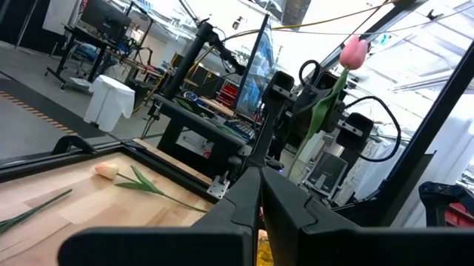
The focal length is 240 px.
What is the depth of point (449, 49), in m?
2.888
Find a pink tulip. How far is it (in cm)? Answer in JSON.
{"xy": [351, 58], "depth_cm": 31.8}
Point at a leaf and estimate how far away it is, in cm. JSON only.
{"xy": [144, 180], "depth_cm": 58.7}
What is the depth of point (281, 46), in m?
3.821
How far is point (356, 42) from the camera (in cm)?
32.1
